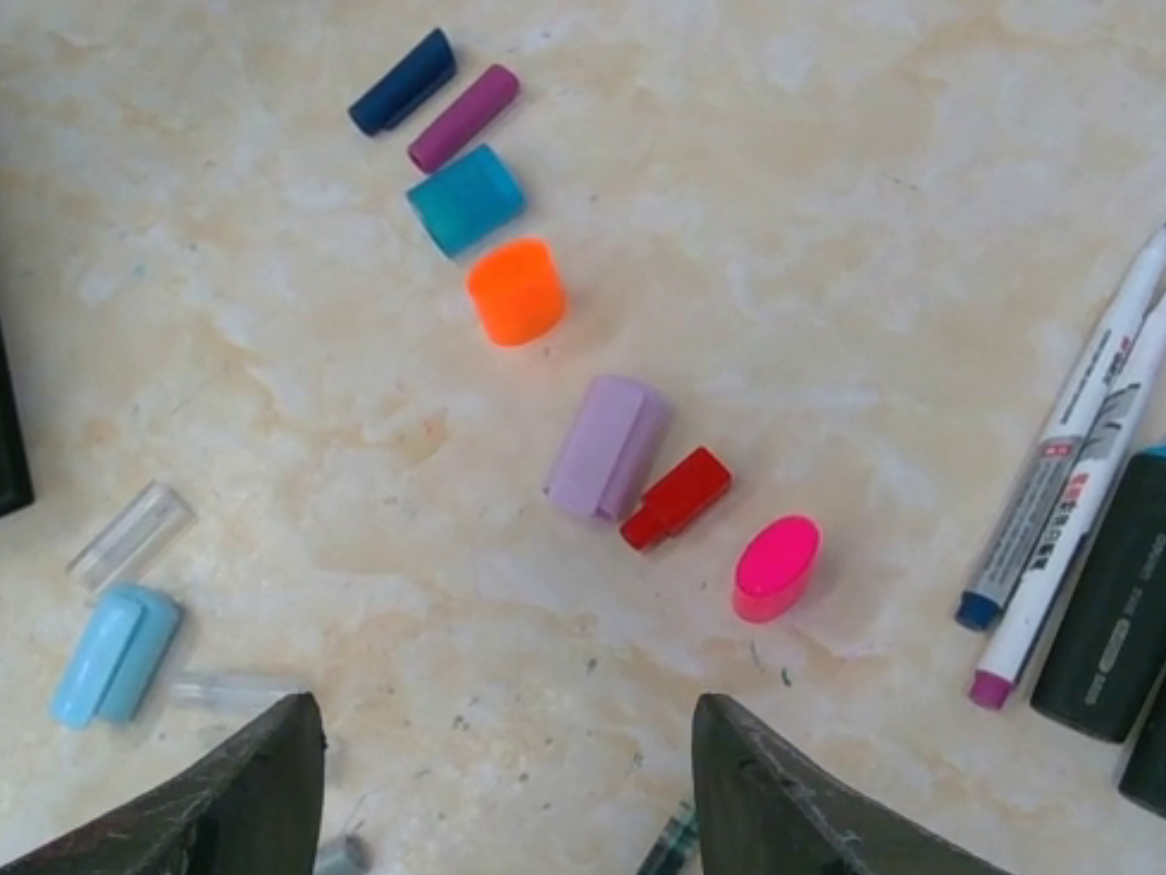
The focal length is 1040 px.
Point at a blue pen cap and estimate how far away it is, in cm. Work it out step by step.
Location: (463, 199)
Endpoints: (425, 228), (509, 173)
Size in pixels = sqrt((509 - 425)**2 + (228 - 173)**2) = 100 px
Physical size ~ 3.1 cm
Depth = focal length * physical size / size in pixels = 1040 * 3.1 / 100 = 32.2 cm
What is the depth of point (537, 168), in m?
0.34
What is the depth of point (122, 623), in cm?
30.5
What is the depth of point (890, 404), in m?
0.30
